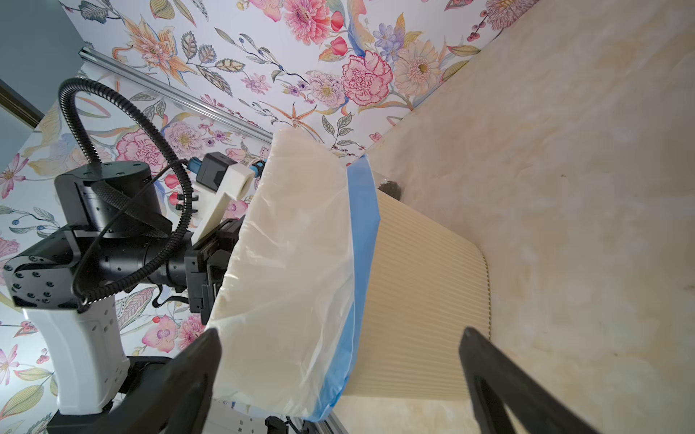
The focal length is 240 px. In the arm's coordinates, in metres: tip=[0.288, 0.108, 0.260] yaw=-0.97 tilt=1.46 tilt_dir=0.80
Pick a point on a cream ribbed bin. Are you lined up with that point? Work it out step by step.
Cream ribbed bin: pixel (428, 293)
Where the gripper would land if it went straight down: (657, 429)
Offset right in the picture ≈ -0.062 m
Offset up in the picture ≈ 0.098 m
Picture right, in the arm's axes = (cos(yaw), sin(yaw)) = (cos(-0.97), sin(-0.97)) = (0.565, -0.825)
Picture up, in the arm's axes = (-sin(yaw), cos(yaw)) = (0.825, 0.565)
Move = offset right · picture right + offset up · picture up = -0.062 · (0.565, -0.825) + 0.098 · (0.825, 0.565) = (0.046, 0.107) m
New position = tip + move = (0.288, 0.108) + (0.046, 0.107) = (0.334, 0.215) m
Length of the move = √(0.046² + 0.107²) = 0.116 m
Lined up (within 0.02 m)? 0.116 ≥ 0.02, so no
